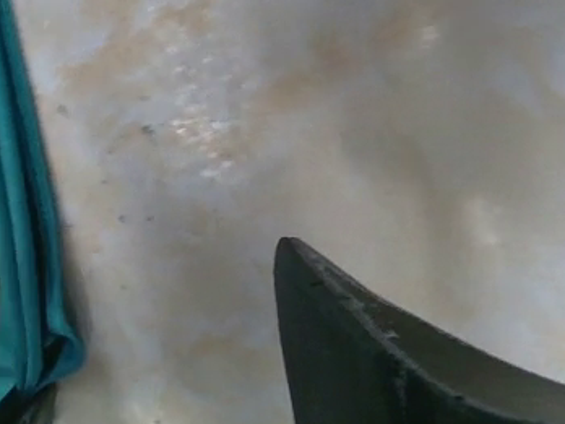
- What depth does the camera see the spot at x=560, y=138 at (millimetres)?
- 156 millimeters
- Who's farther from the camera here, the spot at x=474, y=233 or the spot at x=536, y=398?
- the spot at x=474, y=233
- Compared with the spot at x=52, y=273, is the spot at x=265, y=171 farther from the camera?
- no
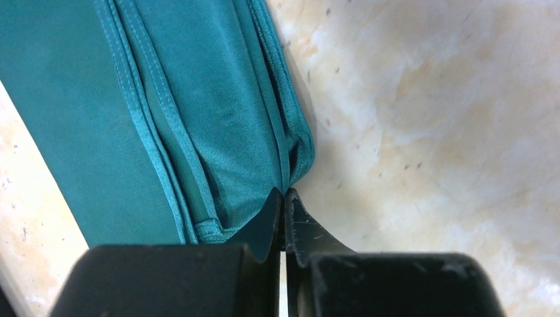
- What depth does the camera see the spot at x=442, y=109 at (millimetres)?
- 127 millimeters
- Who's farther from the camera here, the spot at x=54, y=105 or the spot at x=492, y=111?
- the spot at x=54, y=105
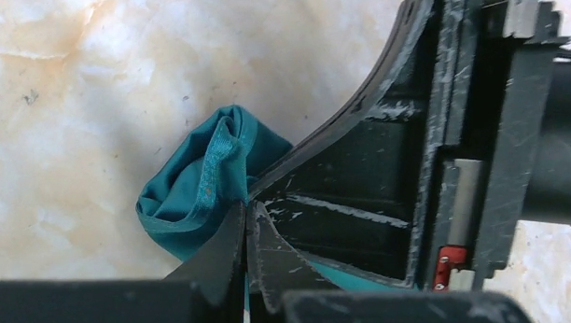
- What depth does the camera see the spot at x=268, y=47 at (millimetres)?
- 216 millimeters
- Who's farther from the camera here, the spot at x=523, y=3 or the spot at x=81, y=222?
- the spot at x=81, y=222
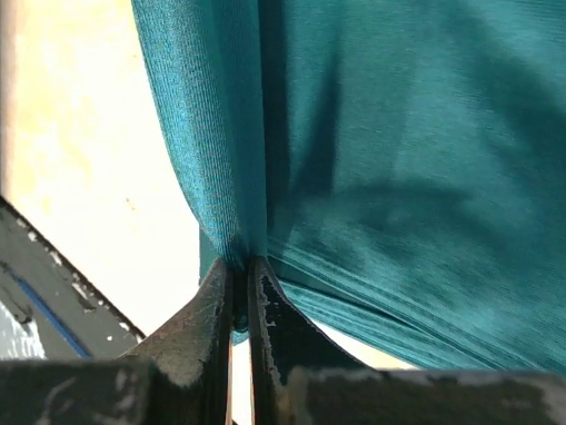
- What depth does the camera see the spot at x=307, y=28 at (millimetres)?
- 132 millimeters
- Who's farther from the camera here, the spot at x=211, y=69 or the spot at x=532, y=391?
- the spot at x=211, y=69
